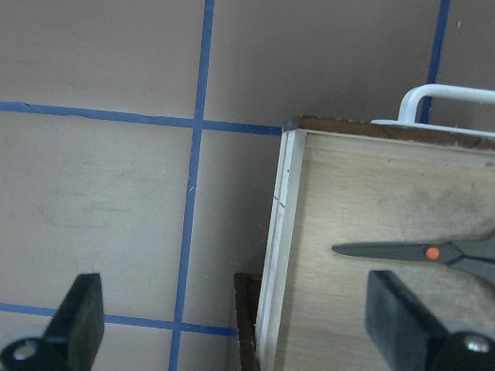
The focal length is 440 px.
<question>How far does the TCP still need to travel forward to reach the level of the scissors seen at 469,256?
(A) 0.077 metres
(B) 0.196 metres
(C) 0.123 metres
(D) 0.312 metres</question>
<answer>(B) 0.196 metres</answer>
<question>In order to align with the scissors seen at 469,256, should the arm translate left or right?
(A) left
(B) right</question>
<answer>(B) right</answer>
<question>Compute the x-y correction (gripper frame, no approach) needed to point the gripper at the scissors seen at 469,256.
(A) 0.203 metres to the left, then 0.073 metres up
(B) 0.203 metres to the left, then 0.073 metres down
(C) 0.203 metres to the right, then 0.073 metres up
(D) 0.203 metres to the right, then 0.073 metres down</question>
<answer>(D) 0.203 metres to the right, then 0.073 metres down</answer>
